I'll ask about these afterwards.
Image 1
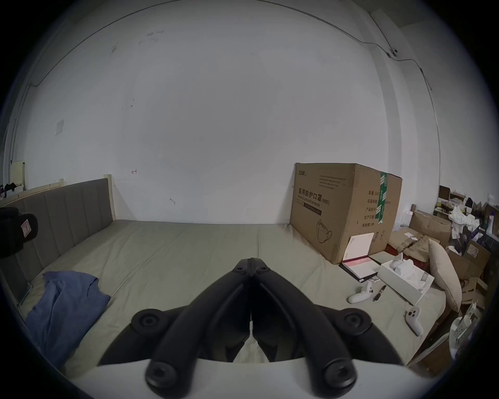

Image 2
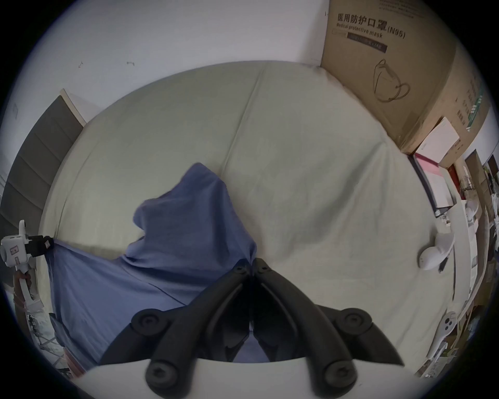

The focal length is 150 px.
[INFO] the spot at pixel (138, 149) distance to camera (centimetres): 23.4
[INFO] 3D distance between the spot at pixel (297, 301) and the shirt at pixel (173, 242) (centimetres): 14.4
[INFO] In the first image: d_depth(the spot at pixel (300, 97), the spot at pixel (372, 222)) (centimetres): 36.0
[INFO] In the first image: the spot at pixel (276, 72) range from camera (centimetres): 89.2
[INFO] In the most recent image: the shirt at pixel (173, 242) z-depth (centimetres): 15.0
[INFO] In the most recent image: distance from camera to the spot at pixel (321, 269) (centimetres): 13.7
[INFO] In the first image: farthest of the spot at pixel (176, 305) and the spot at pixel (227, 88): spot at pixel (227, 88)
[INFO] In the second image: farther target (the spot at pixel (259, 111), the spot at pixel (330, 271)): spot at pixel (259, 111)
